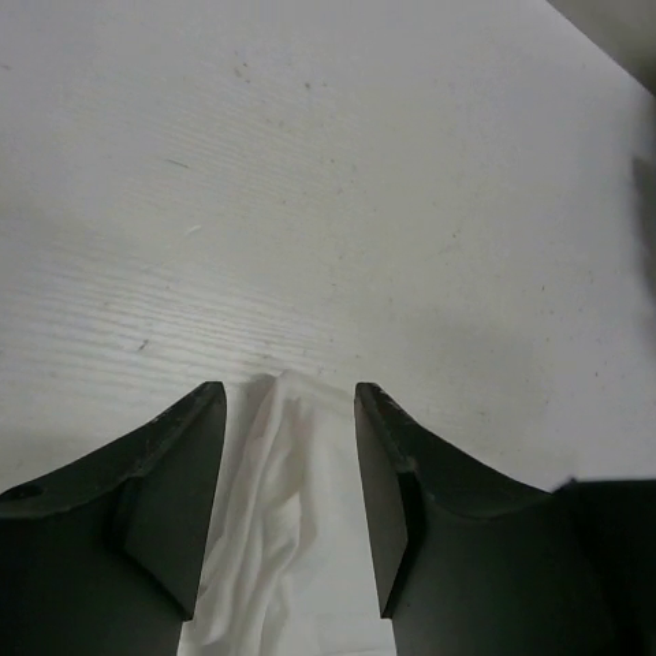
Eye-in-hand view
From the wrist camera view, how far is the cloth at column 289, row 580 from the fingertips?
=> 5.4 inches
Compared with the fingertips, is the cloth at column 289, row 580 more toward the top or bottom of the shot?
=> bottom
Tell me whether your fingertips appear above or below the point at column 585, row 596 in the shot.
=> above
